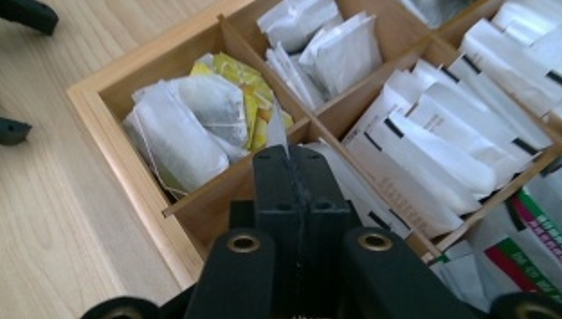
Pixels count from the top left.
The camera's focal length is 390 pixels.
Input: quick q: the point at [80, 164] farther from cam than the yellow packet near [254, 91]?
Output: Yes
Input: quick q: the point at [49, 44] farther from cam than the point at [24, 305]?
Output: Yes
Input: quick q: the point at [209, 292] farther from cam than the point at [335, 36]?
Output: No
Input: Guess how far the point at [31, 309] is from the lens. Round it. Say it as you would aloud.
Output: Twenty centimetres
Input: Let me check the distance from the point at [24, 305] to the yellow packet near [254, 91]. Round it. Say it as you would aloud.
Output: Seventeen centimetres
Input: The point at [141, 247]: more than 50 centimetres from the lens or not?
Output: No
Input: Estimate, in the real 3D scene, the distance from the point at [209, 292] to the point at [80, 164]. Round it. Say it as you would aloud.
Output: Twenty-one centimetres
